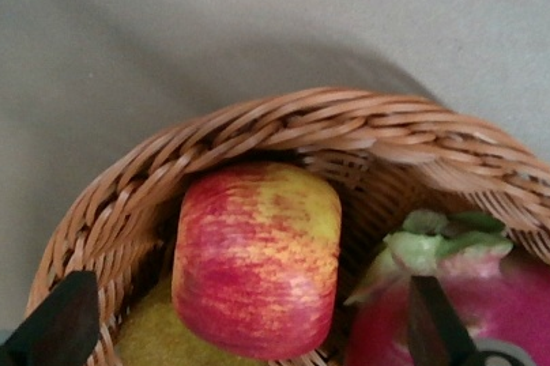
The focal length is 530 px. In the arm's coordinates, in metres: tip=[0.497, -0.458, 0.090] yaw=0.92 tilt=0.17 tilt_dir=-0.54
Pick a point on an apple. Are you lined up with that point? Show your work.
Apple: pixel (256, 256)
Going straight down, the gripper lands at: (255, 290)
Offset right in the picture ~ 0.000 m
Offset up in the picture ~ 0.010 m
Picture right, in the arm's axes = (cos(yaw), sin(yaw)) = (cos(0.92), sin(0.92)) = (0.606, 0.796)
Picture up, in the arm's axes = (-sin(yaw), cos(yaw)) = (-0.796, 0.606)
Move = offset right * picture right + offset up * picture up = 0.000 * (0.606, 0.796) + 0.010 * (-0.796, 0.606) = (-0.008, 0.006) m
New position = tip + move = (0.497, -0.458) + (-0.008, 0.006) = (0.489, -0.452) m
Length of the move = sqrt((-0.008)**2 + 0.006**2) = 0.010 m
Lined up (within 0.02 m)? 0.010 < 0.02, so yes
